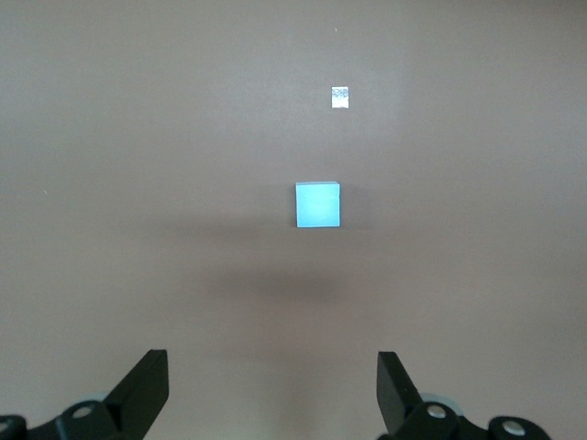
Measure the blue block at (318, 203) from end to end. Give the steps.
Physical size ≈ 6.5 cm
Opposite edges: (318, 181), (318, 227)
Size in the image = 227 - 181 = 46 px
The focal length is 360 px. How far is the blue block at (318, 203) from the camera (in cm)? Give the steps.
Depth = focal length · physical size / size in the image = 360 · 6.5 / 46 = 50.9 cm
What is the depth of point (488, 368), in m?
0.617
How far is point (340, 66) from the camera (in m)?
0.516
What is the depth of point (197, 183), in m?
0.549
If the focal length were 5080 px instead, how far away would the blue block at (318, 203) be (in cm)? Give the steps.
Depth = focal length · physical size / size in the image = 5080 · 6.5 / 46 = 717.8 cm
